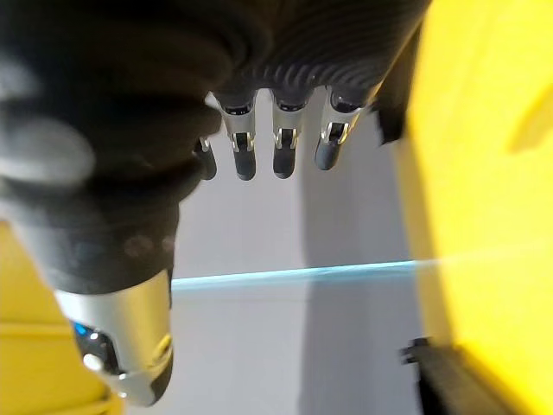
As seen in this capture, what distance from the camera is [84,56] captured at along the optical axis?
0.041 m

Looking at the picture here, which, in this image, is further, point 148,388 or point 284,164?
point 284,164

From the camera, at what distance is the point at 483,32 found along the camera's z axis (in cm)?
25.7

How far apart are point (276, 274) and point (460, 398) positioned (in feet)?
2.358

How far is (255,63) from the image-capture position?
0.067 metres

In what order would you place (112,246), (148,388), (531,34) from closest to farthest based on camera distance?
(112,246) < (148,388) < (531,34)

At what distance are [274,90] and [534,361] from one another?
29.8 cm

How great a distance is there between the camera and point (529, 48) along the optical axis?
197mm

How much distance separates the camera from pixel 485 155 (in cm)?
27.1

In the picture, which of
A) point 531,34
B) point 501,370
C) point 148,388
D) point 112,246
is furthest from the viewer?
point 501,370

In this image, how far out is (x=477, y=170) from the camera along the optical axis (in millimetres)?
289

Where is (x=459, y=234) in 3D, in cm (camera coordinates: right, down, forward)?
(24.4, 2.5, 33.7)

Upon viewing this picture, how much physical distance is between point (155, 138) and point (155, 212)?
0.017m

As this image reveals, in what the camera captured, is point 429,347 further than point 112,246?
Yes

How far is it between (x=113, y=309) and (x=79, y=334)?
1.5 cm

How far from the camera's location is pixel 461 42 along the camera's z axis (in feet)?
0.997

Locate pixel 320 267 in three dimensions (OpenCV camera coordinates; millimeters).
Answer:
(179, 182, 910)

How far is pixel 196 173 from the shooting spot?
0.065 meters

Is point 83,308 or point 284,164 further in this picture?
point 284,164

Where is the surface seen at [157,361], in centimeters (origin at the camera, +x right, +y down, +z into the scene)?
(-3.6, 4.7, 8.4)

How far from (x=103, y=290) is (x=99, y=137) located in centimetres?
3.9

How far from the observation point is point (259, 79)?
0.077 m

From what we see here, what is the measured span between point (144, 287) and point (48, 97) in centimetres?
4.7
